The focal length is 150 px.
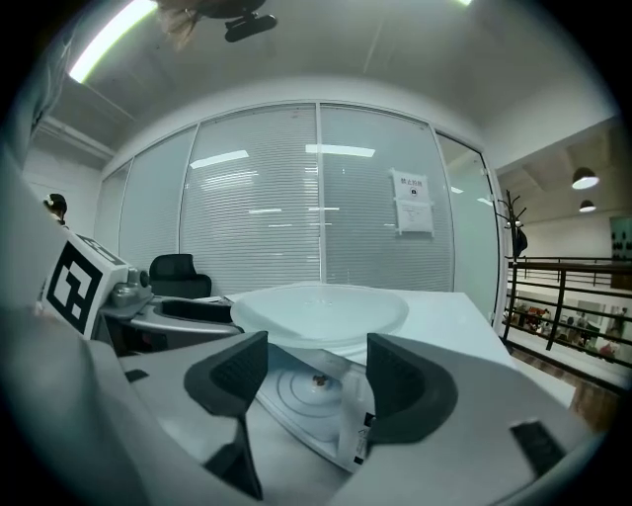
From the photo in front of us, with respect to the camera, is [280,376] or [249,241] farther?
[249,241]

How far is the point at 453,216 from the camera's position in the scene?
91.2cm

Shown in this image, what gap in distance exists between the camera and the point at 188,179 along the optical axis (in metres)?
0.86

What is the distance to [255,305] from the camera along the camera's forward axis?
23.3 centimetres

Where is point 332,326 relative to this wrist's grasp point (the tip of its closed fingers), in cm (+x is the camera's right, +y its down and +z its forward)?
(2.5, 2.8, 5.8)

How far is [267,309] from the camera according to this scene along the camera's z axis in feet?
0.72

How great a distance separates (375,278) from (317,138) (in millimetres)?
1047

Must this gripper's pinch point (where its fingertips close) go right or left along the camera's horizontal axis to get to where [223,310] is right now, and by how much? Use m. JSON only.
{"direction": "left", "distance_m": 0.116}

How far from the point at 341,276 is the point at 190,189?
50.00 inches

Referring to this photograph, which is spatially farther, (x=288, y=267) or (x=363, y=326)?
(x=288, y=267)

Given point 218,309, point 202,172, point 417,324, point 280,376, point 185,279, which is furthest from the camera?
point 202,172

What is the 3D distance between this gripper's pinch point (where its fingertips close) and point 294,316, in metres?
0.10

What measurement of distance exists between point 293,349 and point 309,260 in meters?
0.76

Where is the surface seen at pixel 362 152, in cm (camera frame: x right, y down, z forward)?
(33.0, -74.5, 91.2)

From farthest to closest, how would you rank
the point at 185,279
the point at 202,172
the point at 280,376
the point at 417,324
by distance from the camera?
the point at 202,172 > the point at 185,279 > the point at 280,376 > the point at 417,324

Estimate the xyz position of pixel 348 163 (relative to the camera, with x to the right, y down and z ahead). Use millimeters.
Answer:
(215, -640, 910)

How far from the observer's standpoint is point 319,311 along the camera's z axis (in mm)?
213

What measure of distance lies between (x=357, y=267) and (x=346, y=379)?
0.85 m

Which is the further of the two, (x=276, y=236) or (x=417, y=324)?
(x=276, y=236)

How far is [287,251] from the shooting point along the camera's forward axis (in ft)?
2.93

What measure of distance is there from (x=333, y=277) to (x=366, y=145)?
975 millimetres

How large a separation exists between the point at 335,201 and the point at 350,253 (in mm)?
345

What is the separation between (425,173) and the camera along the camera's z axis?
91.8cm

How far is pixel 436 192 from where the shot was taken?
36.19 inches

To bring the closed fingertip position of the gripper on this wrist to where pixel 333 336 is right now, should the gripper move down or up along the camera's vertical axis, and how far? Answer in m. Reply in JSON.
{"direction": "down", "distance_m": 0.028}

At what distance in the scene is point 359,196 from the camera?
912 millimetres

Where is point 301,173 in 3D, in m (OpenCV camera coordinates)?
(-0.097, -0.546, 0.896)
